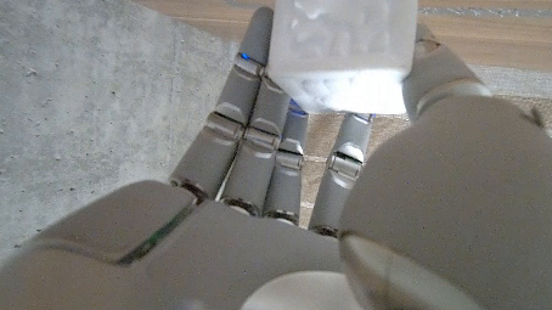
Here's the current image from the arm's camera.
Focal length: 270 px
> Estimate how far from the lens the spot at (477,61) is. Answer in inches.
16.8 inches.
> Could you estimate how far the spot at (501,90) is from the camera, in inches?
17.3 inches.
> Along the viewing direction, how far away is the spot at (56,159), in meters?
0.473 meters.
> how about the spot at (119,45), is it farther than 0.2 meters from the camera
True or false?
True.
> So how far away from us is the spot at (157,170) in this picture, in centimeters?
63.7 centimeters.
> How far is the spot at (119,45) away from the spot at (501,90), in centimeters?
68.3 centimeters.
